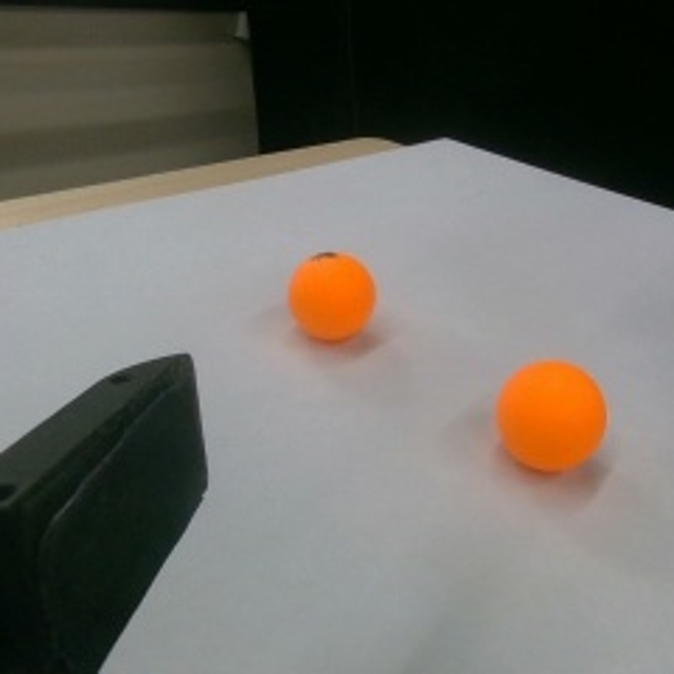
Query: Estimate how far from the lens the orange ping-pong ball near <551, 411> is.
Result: About 207mm
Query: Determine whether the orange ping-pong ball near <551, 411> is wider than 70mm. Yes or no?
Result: No
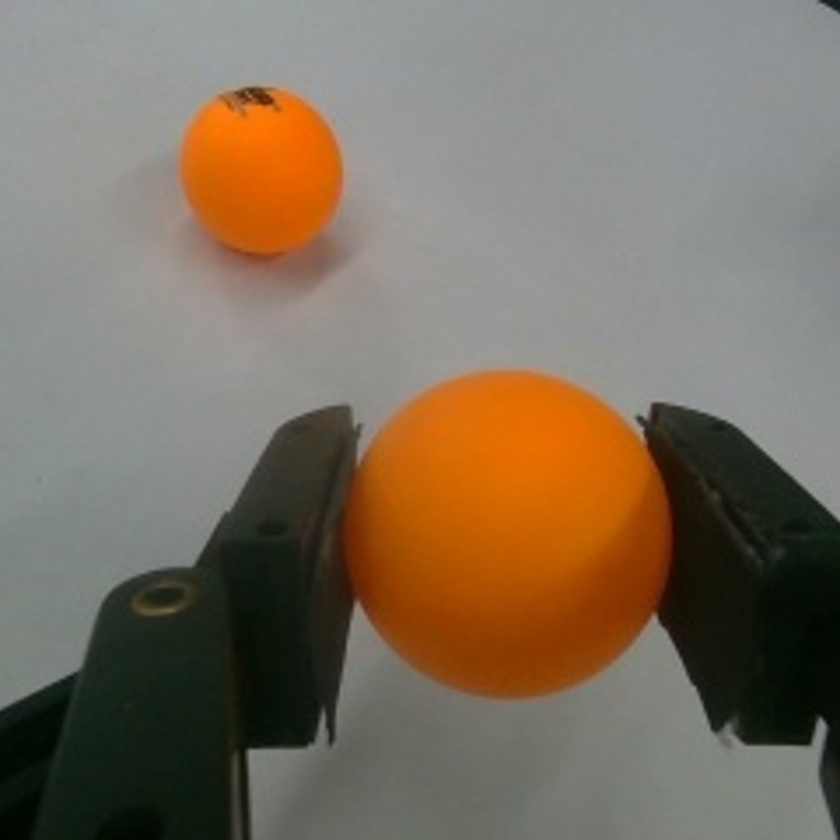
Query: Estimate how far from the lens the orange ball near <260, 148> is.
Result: About 174mm
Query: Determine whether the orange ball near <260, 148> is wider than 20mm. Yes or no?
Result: Yes
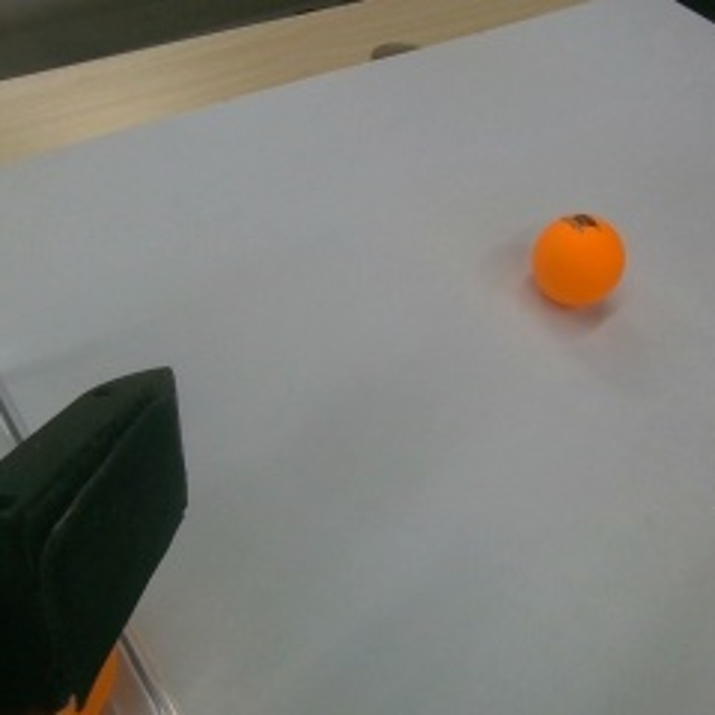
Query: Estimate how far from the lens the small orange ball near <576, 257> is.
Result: About 270mm
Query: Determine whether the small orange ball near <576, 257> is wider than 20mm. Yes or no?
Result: Yes
